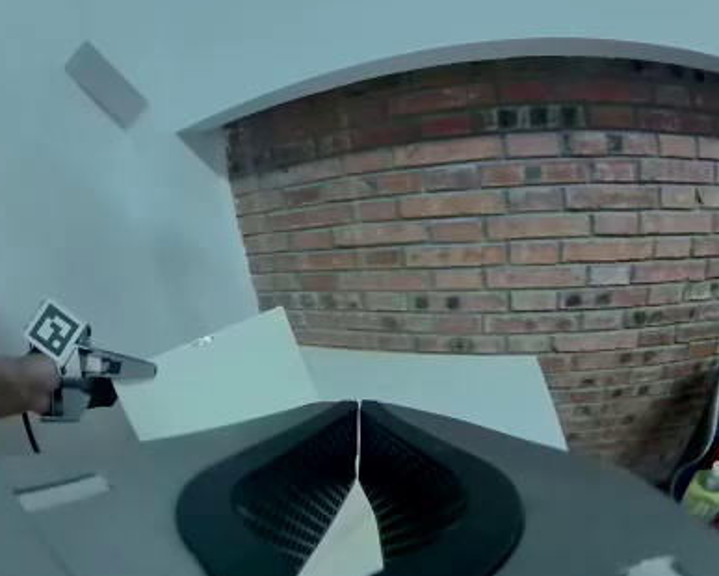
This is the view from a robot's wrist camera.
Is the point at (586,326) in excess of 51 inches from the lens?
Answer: Nope
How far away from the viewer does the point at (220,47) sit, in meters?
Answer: 0.445 meters
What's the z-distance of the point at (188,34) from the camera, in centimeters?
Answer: 44.9 centimeters
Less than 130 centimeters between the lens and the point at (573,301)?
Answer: Yep
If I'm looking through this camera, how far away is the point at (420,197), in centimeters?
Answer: 59.4 centimeters
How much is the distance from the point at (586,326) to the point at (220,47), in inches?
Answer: 41.8 inches
